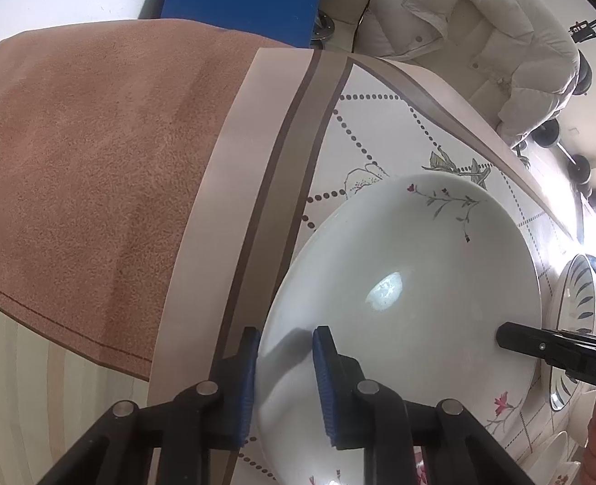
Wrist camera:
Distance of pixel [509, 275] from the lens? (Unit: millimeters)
Pixel [509, 275] sits about 154 millimeters away.
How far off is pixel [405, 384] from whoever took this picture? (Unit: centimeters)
Roughly 14.7 centimeters from the viewpoint.
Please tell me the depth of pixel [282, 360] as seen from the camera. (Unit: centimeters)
It's roughly 10.6 centimeters from the lens.
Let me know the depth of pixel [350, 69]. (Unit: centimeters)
Approximately 14.5 centimeters.
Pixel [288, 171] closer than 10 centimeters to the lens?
No
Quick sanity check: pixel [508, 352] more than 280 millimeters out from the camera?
No
